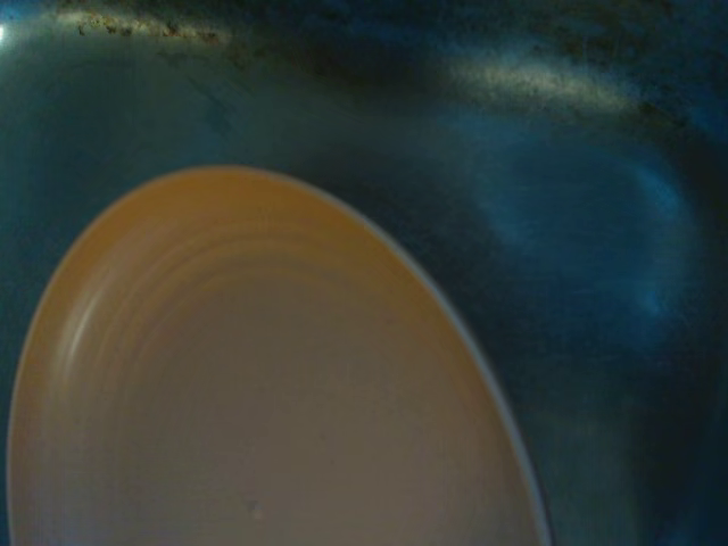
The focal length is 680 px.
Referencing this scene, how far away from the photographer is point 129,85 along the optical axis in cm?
26.6

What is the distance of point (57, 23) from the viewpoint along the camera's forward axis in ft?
0.89

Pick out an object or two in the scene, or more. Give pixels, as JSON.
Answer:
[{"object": "plate", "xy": [262, 397]}]

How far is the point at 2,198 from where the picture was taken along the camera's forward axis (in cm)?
28.5

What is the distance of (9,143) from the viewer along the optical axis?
0.28 metres

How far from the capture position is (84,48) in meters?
0.27

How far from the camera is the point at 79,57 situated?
269 mm
